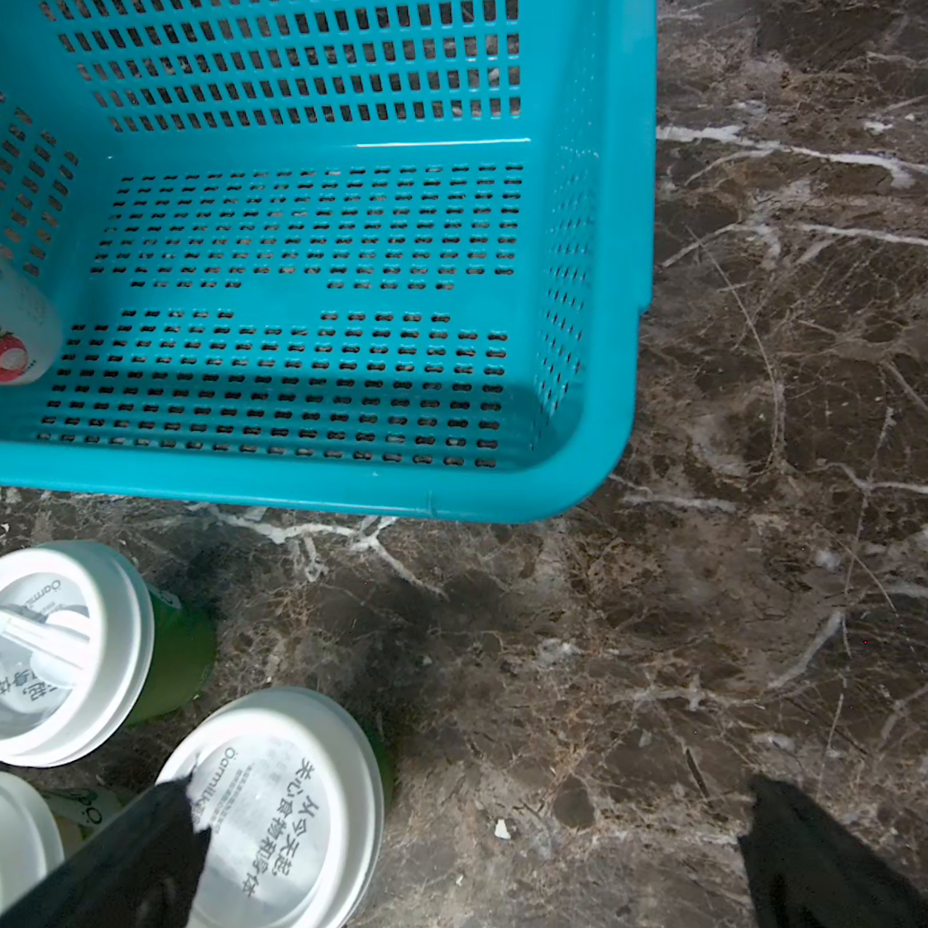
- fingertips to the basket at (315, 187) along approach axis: 0.299m.
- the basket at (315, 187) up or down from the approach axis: Up.
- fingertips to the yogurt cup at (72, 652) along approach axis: 0.086m.
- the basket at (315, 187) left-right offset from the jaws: Left by 0.090m.
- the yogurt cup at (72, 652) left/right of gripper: Left.
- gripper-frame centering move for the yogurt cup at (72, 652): Left by 0.138m and down by 0.047m.
